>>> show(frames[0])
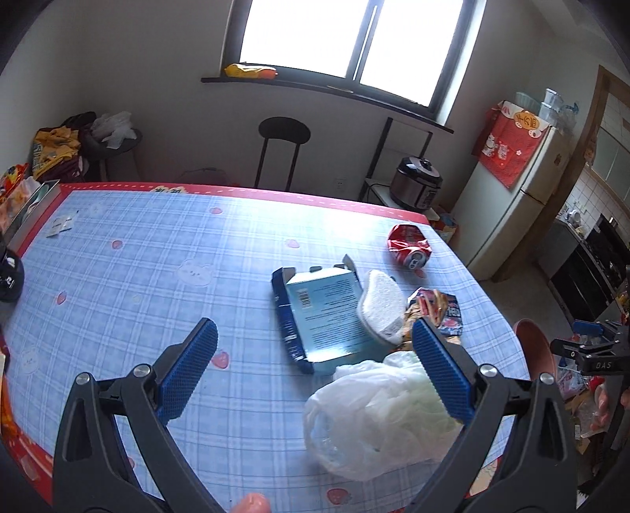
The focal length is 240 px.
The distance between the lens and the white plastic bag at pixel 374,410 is 0.170 meters.
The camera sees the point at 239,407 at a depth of 0.234 meters.
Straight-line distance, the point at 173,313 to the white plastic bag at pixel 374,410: 0.286 meters.
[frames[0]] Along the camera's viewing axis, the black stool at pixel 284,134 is 1.013 meters out.
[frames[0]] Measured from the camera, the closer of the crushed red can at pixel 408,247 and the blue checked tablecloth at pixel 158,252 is the blue checked tablecloth.
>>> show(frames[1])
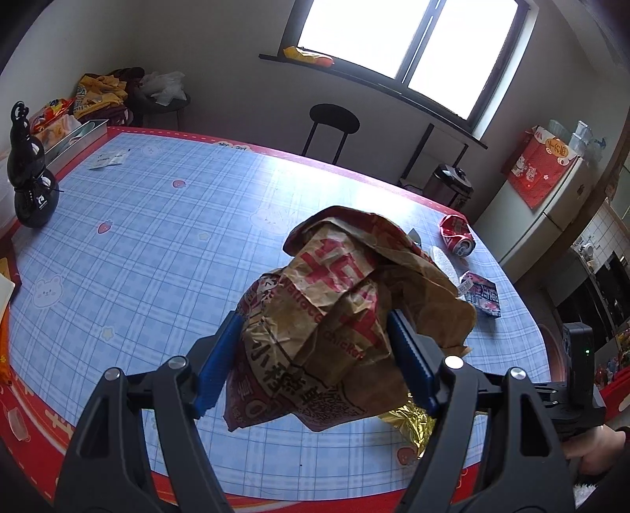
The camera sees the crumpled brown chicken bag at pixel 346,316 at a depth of 0.093 meters.
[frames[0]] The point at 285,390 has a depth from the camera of 0.263 meters.
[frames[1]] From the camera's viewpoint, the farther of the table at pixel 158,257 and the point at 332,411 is the table at pixel 158,257.
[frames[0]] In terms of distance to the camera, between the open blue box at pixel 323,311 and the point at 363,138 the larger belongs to the point at 363,138.
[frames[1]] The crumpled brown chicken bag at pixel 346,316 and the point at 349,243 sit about 0.035 meters from each other.
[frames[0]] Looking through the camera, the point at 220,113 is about 0.994 meters away.
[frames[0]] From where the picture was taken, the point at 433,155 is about 1.464 meters away.
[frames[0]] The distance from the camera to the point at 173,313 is 0.296 meters.
